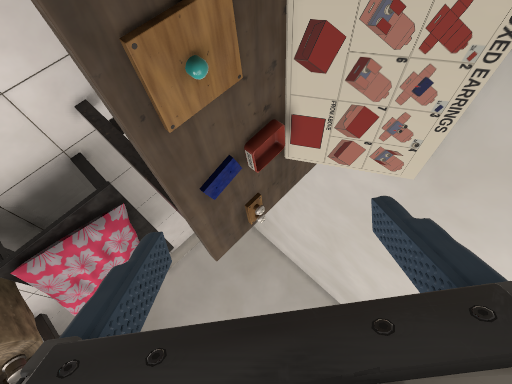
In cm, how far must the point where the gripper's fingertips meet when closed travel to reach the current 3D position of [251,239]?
224.0

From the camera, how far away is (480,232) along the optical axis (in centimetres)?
72.0

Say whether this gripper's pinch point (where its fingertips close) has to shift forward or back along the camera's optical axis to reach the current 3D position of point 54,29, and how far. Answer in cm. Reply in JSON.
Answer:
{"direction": "forward", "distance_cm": 9.1}

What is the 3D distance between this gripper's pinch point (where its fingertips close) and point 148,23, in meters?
0.252

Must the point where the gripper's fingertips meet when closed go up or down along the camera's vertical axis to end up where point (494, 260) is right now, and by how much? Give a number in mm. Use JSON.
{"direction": "down", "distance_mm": 150}

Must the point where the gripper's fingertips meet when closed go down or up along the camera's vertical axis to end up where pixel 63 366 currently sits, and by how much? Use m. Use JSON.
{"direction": "down", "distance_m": 0.019}

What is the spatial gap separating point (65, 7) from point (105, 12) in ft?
0.106

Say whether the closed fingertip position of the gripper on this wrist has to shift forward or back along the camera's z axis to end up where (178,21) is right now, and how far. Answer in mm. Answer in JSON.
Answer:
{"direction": "forward", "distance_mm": 144}

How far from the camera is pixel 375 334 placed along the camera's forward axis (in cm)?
6.3

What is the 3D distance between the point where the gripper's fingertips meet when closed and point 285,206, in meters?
1.422

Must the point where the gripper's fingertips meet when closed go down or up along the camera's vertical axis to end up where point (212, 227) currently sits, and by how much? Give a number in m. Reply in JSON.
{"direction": "down", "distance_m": 0.061}

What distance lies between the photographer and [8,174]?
42.73 inches

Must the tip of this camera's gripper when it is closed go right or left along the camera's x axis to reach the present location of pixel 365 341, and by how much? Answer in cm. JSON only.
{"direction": "right", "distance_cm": 1.6}

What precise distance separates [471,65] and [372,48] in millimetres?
140

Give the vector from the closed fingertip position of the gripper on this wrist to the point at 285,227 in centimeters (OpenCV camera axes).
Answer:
(17.3, 19.4, 166.2)

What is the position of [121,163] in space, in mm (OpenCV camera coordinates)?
(-644, -136, 1439)

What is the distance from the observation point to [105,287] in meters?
0.120

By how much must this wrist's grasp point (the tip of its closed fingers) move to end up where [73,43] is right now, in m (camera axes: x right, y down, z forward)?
(-0.164, -0.149, 0.098)

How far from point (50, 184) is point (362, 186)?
3.975 feet

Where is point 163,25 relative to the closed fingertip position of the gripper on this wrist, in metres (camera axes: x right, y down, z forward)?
(-0.098, -0.186, 0.135)
